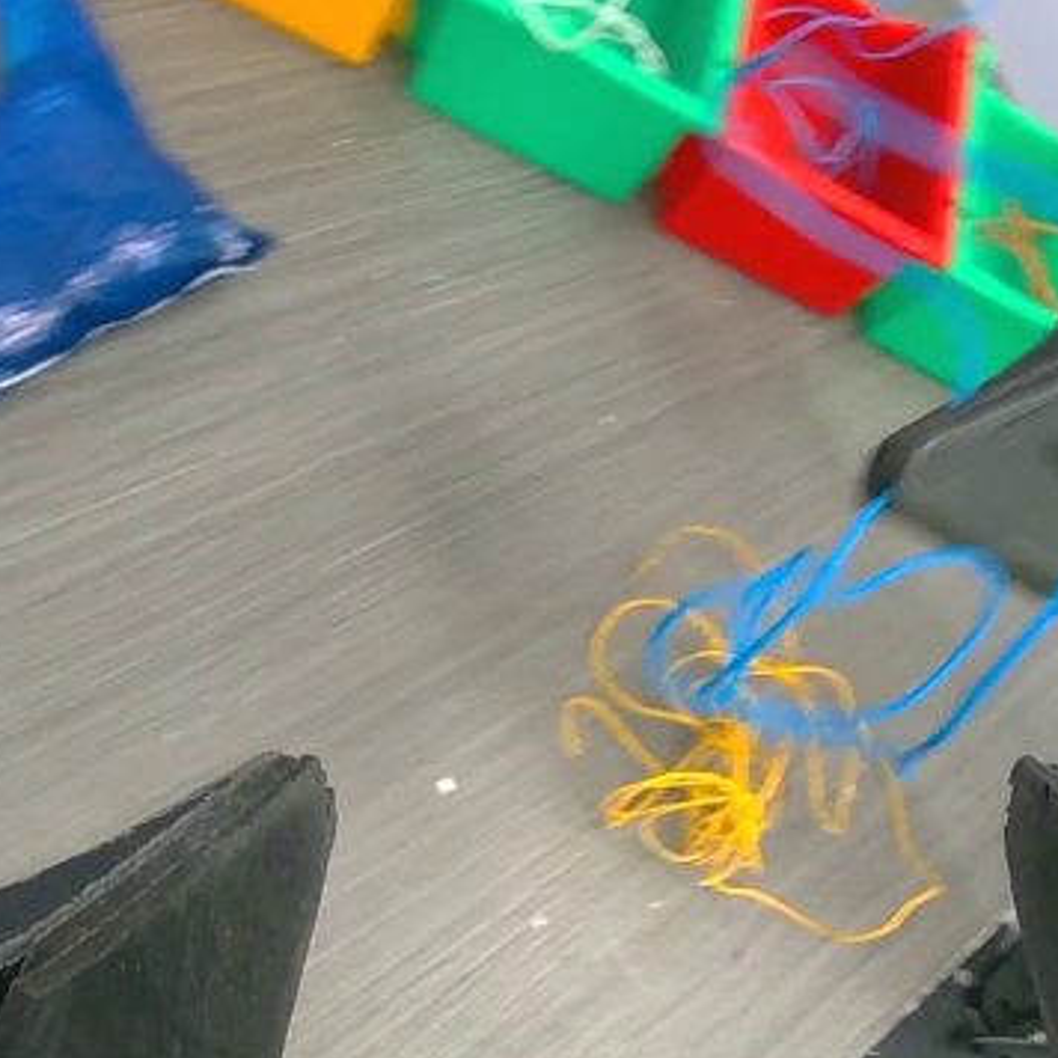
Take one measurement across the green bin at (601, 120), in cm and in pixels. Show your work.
True span ≈ 12.8 cm
Opposite edges: (417, 63), (735, 63)
Span in the image = 735 − 417 = 318 px
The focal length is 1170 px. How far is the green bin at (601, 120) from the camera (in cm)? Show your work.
Distance from the camera = focal length × true span / span in the image = 1170 × 12.8 / 318 = 47.1 cm
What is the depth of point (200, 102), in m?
0.439
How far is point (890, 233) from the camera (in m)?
0.500
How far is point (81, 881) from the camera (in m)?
0.098
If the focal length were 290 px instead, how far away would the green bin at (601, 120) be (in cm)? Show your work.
Distance from the camera = focal length × true span / span in the image = 290 × 12.8 / 318 = 11.7 cm
